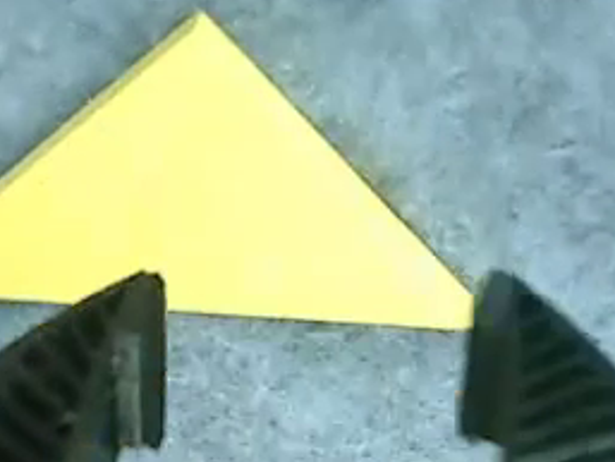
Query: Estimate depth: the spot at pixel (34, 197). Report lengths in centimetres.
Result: 17.1
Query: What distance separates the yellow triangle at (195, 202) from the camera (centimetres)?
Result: 17.2
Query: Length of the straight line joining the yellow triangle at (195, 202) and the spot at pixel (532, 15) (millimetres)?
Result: 60
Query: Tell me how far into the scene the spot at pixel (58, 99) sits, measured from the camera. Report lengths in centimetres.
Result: 16.6
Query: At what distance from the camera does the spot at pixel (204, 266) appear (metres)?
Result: 0.179
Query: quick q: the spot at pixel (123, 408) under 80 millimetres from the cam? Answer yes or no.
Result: No
